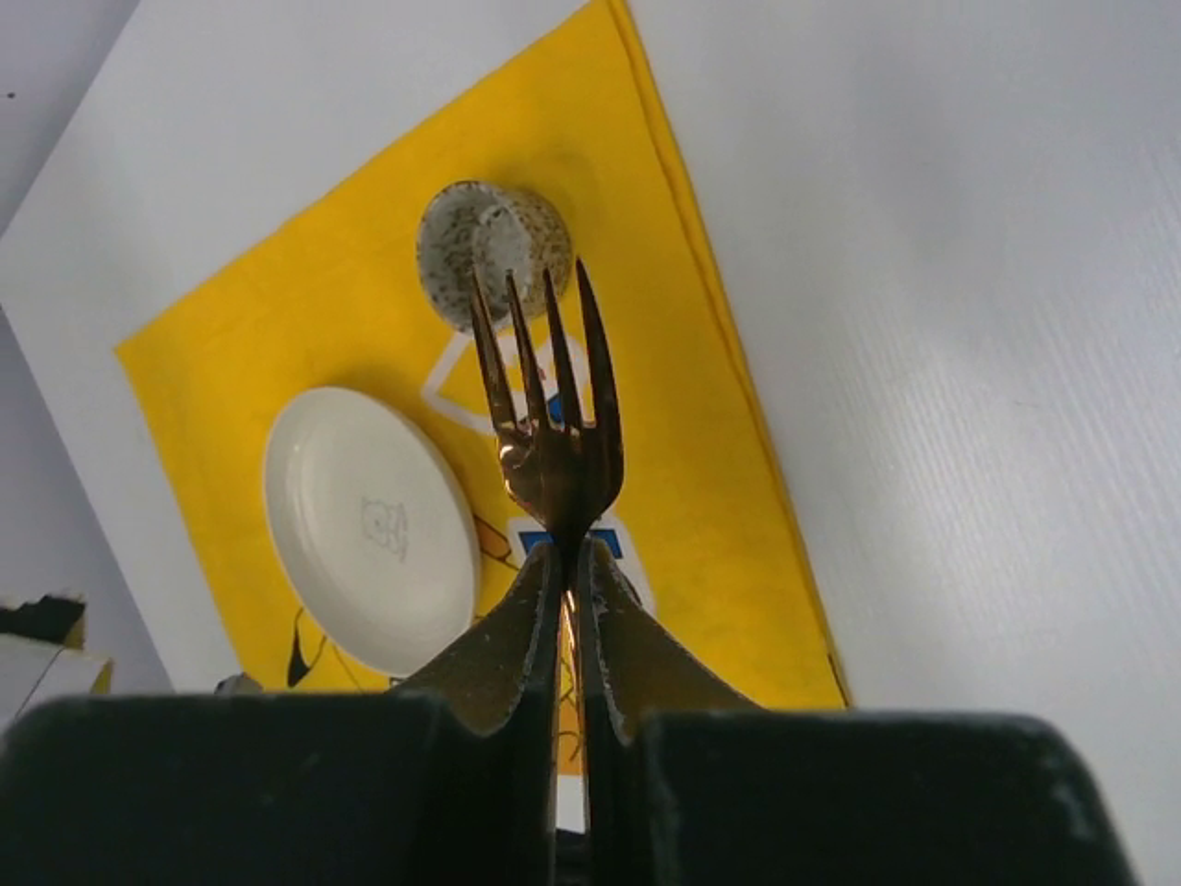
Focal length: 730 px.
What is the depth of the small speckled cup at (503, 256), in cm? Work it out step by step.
Actual span ~ 7.8 cm
Edges: (417, 256), (571, 256)
Span in the image = 571 - 417 = 154 px
Depth = focal length * actual span / span in the image = 730 * 7.8 / 154 = 37.0 cm
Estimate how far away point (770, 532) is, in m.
0.34
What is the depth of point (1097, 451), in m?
0.26
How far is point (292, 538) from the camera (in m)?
0.52
